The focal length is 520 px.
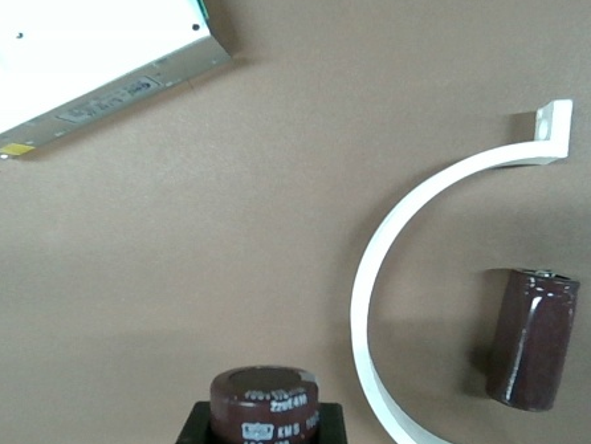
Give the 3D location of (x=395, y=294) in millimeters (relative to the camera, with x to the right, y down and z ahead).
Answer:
(50, 37, 256)

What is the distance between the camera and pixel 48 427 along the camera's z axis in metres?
0.279

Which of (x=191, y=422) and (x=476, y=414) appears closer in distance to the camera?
(x=191, y=422)

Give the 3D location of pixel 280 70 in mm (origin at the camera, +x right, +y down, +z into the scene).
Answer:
(-7, -73, 257)

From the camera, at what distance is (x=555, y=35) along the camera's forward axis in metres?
0.243

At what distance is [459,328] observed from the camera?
254 mm

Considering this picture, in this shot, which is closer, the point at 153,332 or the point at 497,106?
the point at 497,106

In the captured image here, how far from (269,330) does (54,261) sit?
0.121 metres

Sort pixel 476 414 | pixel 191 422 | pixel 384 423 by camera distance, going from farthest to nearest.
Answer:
1. pixel 476 414
2. pixel 384 423
3. pixel 191 422

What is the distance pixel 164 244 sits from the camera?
26.7 centimetres

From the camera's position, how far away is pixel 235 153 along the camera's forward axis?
261 millimetres

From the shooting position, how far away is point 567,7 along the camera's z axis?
0.242 meters

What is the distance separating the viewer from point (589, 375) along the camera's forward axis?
249 mm

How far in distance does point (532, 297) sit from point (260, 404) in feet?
0.493

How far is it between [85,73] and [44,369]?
0.161m

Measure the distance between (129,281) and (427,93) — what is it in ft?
0.585

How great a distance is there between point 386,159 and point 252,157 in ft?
0.217

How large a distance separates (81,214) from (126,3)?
0.108 m

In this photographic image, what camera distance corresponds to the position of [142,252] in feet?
0.879

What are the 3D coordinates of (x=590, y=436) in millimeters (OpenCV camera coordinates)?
(149, 109, 250)

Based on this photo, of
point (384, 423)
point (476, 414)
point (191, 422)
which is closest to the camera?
point (191, 422)

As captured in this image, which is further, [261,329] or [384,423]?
[261,329]

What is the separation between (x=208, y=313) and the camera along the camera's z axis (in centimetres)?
26.6
